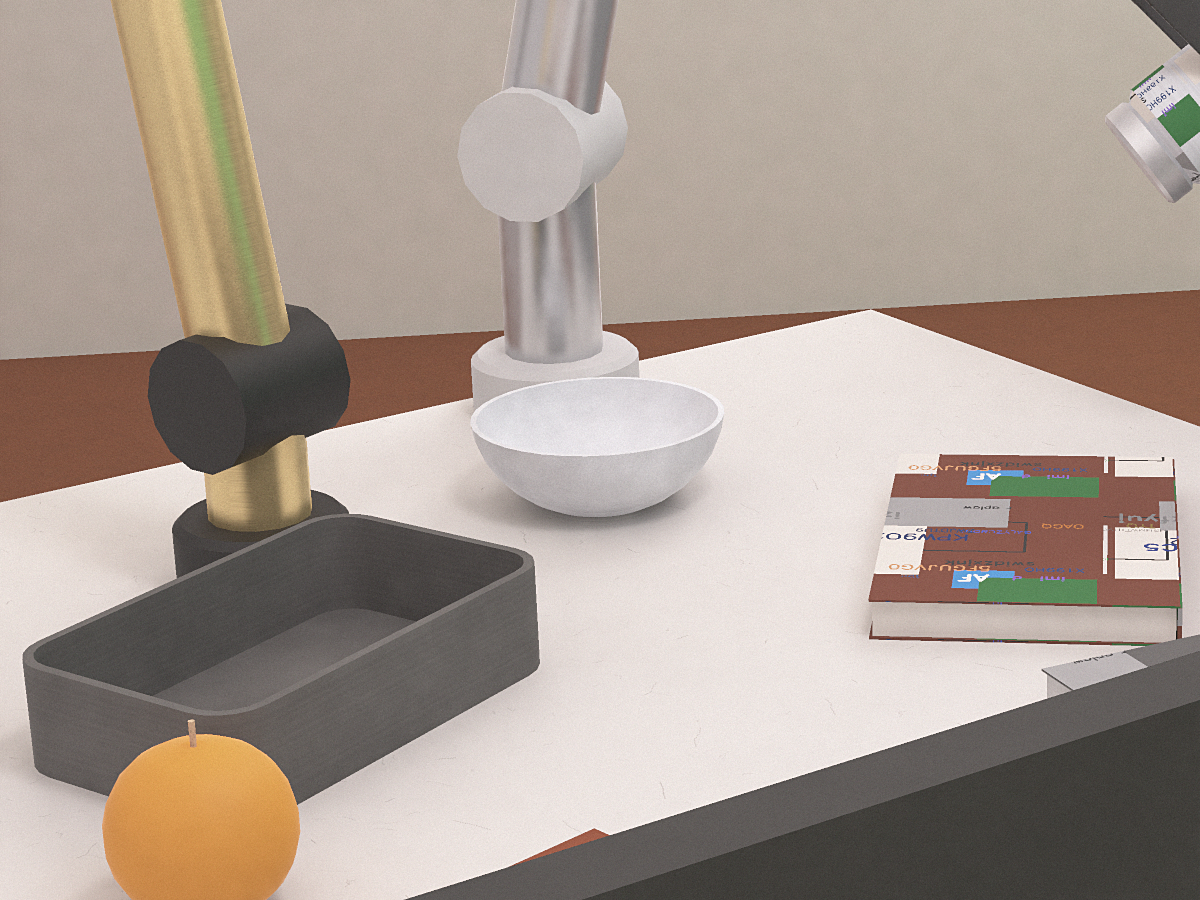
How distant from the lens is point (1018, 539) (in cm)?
137.3

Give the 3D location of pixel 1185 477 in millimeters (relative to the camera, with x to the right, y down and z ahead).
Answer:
(302, 14, 1502)

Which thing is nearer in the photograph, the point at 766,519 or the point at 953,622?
the point at 953,622

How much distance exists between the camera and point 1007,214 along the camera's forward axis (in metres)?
4.367

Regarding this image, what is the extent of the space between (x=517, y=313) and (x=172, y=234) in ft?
1.013

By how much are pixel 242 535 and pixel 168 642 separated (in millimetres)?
106

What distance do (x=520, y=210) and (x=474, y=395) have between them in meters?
0.120

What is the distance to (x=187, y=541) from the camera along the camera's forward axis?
1383 millimetres

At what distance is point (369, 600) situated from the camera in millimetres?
1366

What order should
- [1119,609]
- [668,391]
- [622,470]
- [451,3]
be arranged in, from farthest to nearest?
[451,3]
[668,391]
[622,470]
[1119,609]

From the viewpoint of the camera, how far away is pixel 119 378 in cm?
422.7

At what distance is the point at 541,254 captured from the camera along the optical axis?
1.601 m

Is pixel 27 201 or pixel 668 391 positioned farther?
pixel 27 201

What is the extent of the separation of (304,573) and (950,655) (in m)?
0.300

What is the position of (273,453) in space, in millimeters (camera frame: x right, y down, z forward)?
(-154, 2, 1374)

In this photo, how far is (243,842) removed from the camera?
1.053m

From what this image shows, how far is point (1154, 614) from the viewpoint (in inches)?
50.84
